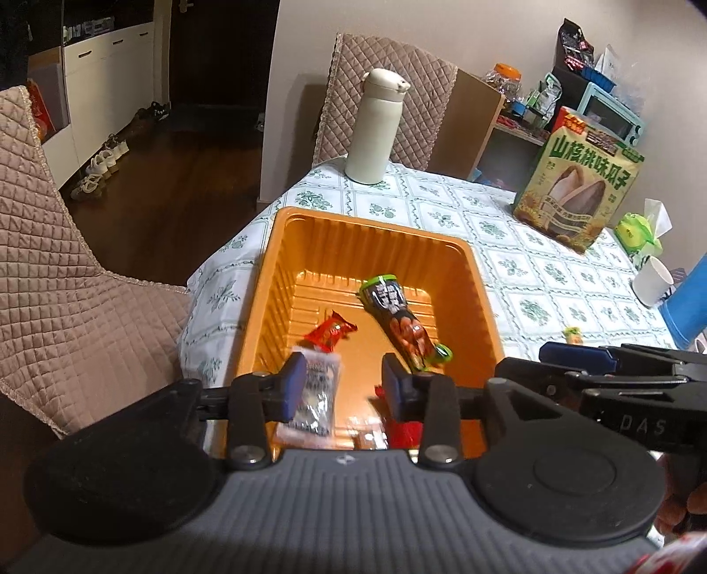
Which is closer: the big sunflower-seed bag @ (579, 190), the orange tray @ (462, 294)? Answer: the orange tray
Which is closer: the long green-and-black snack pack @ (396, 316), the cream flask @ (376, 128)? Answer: the long green-and-black snack pack
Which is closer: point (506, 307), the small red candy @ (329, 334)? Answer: the small red candy @ (329, 334)
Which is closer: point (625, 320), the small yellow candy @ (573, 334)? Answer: the small yellow candy @ (573, 334)
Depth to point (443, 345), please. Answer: approx. 307 millimeters
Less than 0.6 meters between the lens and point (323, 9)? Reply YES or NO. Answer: NO
